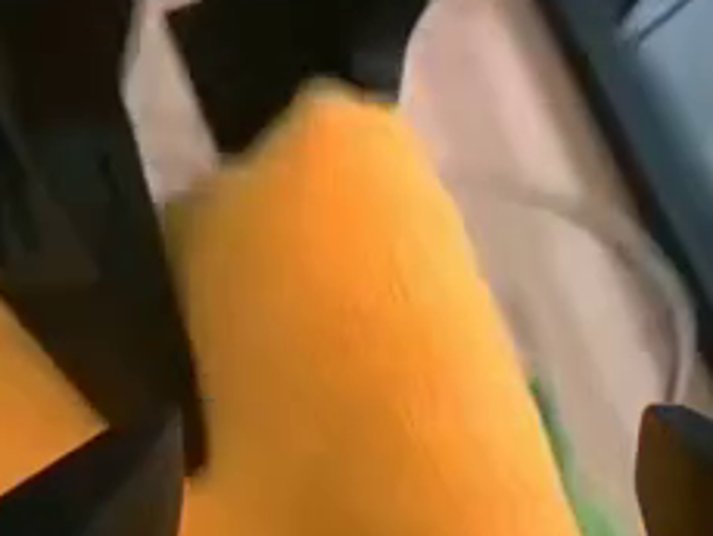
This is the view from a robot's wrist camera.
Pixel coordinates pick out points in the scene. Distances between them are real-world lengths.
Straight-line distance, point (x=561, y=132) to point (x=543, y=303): 0.089 m.
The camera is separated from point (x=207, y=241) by 0.138 m.
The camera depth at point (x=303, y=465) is 0.132 m.
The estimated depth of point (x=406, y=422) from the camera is 0.128 m.
